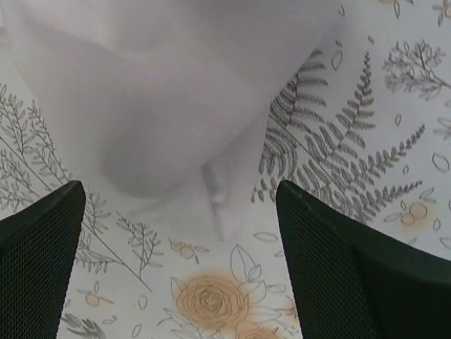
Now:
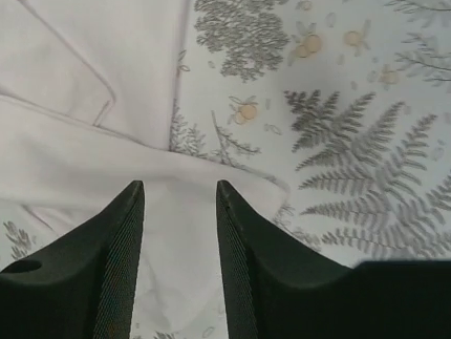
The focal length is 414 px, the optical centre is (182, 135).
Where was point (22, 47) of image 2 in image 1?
out of view
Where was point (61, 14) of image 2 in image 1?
out of view
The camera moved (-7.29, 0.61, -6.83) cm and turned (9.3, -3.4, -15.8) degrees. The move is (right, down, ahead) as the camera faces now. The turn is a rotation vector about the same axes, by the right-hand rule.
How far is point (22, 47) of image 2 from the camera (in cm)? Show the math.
Same point in image 1: out of view, so can't triangulate
Depth ≈ 32.9 cm
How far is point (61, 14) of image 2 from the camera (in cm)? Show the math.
Same point in image 1: out of view, so can't triangulate
Depth ≈ 31.5 cm
